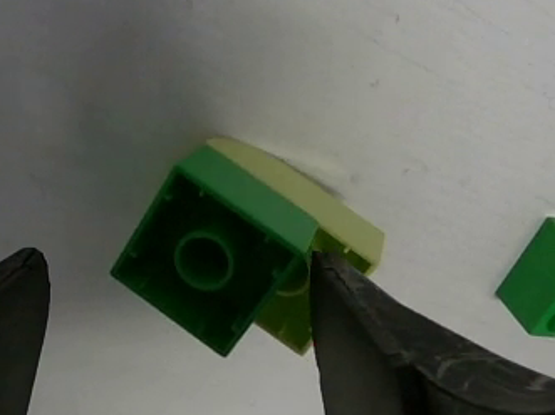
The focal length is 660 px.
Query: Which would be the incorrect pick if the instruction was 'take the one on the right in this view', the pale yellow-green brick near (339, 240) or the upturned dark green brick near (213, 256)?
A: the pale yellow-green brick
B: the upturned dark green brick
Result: B
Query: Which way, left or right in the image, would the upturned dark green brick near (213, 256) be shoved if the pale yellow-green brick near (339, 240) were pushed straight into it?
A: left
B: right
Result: A
